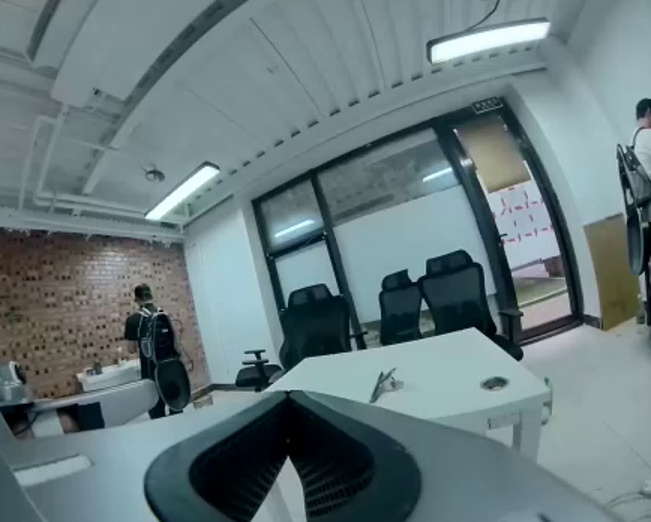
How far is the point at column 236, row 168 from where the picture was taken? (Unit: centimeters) 262cm
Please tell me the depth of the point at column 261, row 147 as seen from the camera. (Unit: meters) 2.42m
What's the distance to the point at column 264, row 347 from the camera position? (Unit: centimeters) 248cm
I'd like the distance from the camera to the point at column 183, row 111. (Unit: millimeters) 1523mm
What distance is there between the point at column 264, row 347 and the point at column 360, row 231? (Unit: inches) 69in
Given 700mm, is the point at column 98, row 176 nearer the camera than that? Nope
